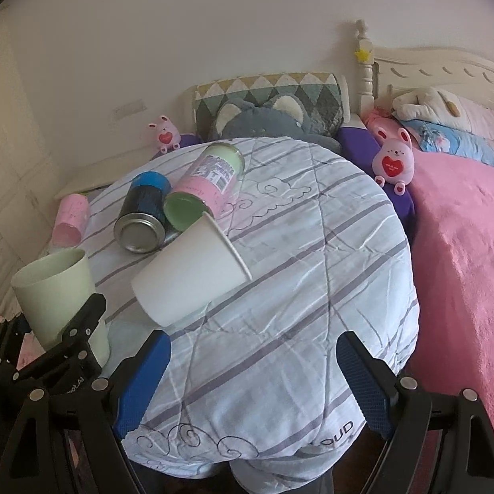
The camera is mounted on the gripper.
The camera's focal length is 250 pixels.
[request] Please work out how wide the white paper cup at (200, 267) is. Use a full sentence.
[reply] From the image, the width of the white paper cup at (200, 267) is estimated at 59mm.
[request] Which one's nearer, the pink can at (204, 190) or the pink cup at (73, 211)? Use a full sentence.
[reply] Depth-wise, of the pink can at (204, 190) and the pink cup at (73, 211), the nearer is the pink can.
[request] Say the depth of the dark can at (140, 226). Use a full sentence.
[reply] The camera is separated from the dark can at (140, 226) by 260mm.
